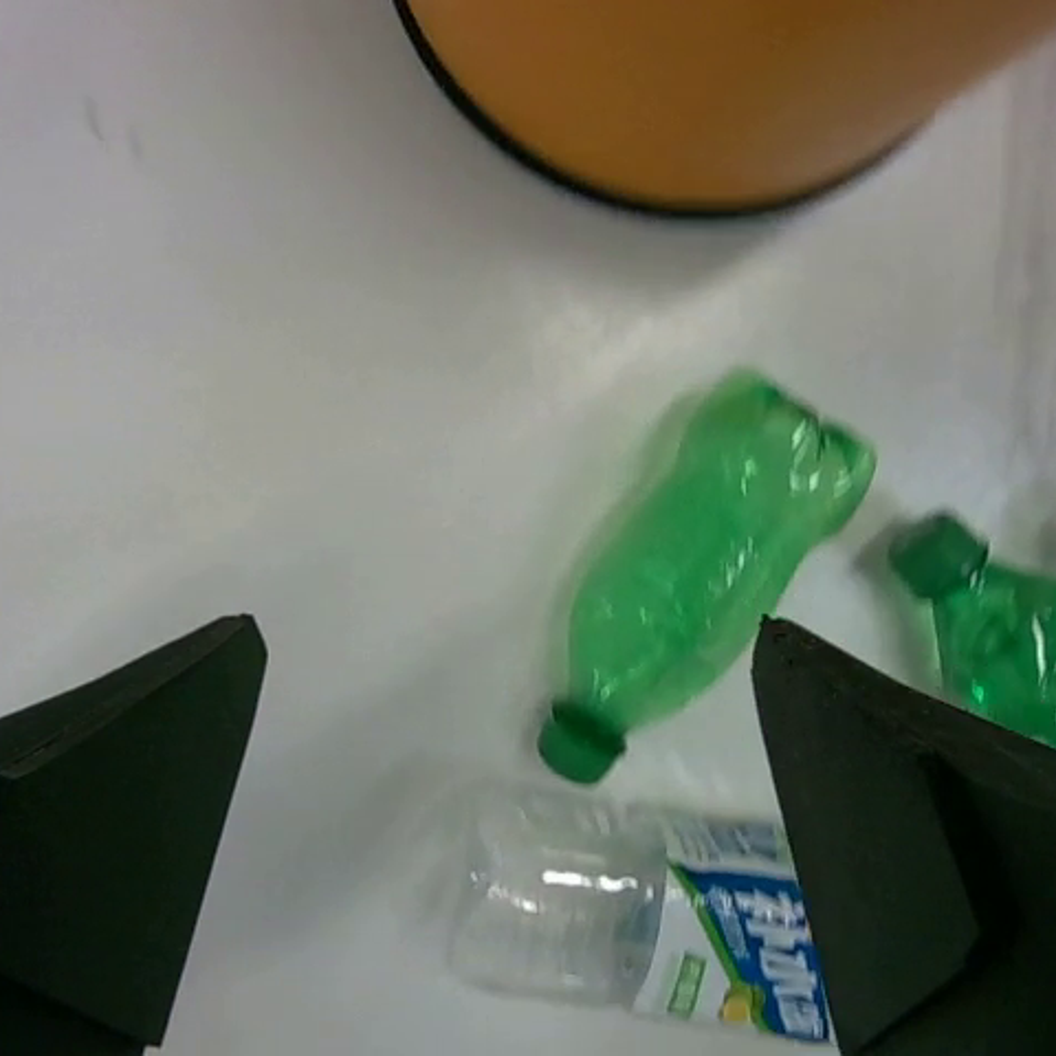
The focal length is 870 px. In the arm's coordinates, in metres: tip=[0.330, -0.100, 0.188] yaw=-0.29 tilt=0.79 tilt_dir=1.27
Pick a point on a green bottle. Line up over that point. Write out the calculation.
Green bottle: pixel (762, 482)
Going straight down, the gripper lands at: (512, 537)
Error right in the picture ~ 0.081 m
Error up in the picture ~ 0.022 m
Picture right, in the arm's axes = (cos(yaw), sin(yaw)) = (cos(-0.29), sin(-0.29)) = (0.958, -0.286)
Picture up, in the arm's axes = (-sin(yaw), cos(yaw)) = (0.286, 0.958)
Move = error right * picture right + error up * picture up = 0.081 * (0.958, -0.286) + 0.022 * (0.286, 0.958) = (0.084, -0.002) m
Target = tip + move = (0.330, -0.100) + (0.084, -0.002) = (0.414, -0.102) m
Distance to move = sqrt(0.084**2 + (-0.002)**2) = 0.084 m
Lined up before moving (within 0.02 m)? 0.084 >= 0.02, so no
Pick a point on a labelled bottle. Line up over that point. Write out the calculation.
Labelled bottle: pixel (669, 914)
Going straight down, the gripper lands at: (512, 537)
Error right in the picture ~ 0.052 m
Error up in the picture ~ -0.122 m
Picture right, in the arm's axes = (cos(yaw), sin(yaw)) = (cos(-0.29), sin(-0.29)) = (0.958, -0.286)
Picture up, in the arm's axes = (-sin(yaw), cos(yaw)) = (0.286, 0.958)
Move = error right * picture right + error up * picture up = 0.052 * (0.958, -0.286) + (-0.122) * (0.286, 0.958) = (0.015, -0.132) m
Target = tip + move = (0.330, -0.100) + (0.015, -0.132) = (0.345, -0.232) m
Distance to move = sqrt(0.015**2 + (-0.132)**2) = 0.133 m
Lined up before moving (within 0.02 m)? 0.133 >= 0.02, so no
